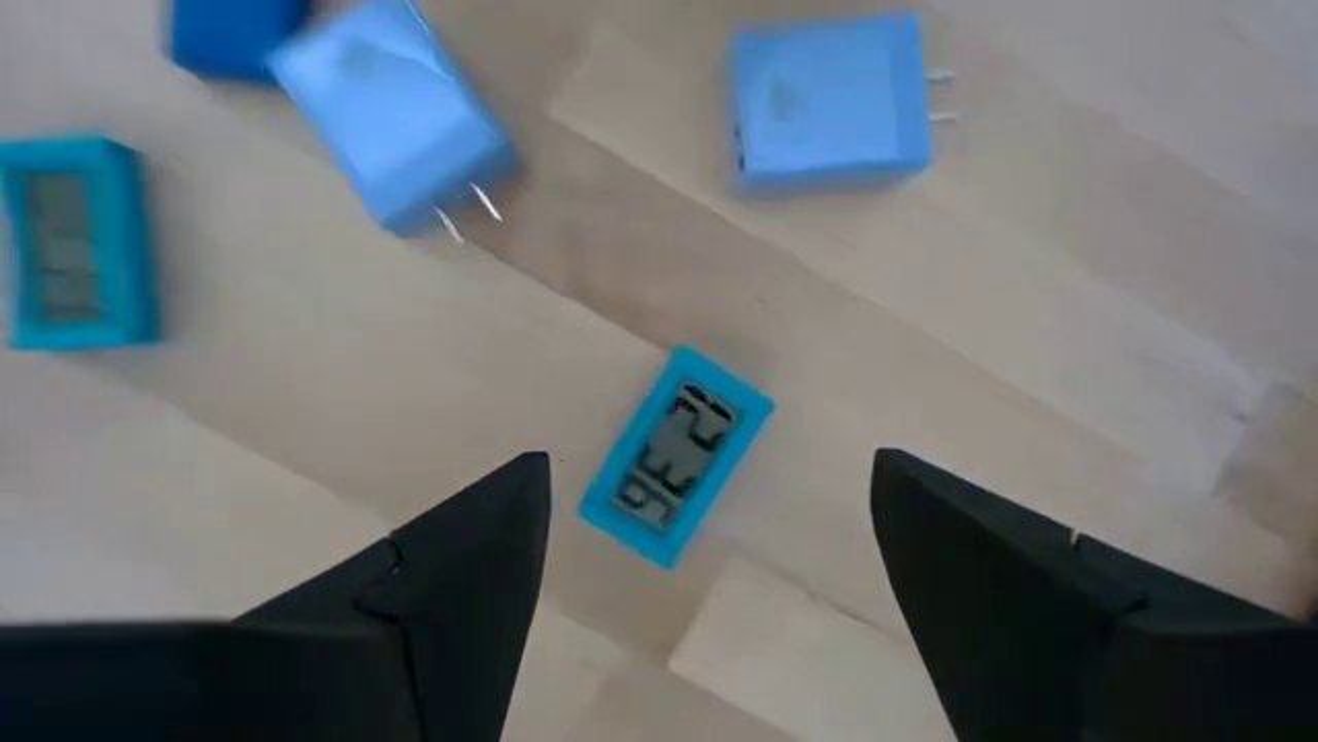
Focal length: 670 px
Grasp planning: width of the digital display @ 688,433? Around 2.1 centimeters, I'd say.
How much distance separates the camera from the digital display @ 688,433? Depth: 20.9 centimeters.
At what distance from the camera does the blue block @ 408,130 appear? Maybe 18.8 centimeters.
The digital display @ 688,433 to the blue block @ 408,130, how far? Close to 12.0 centimeters.
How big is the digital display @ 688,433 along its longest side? I'd say 4.4 centimeters.
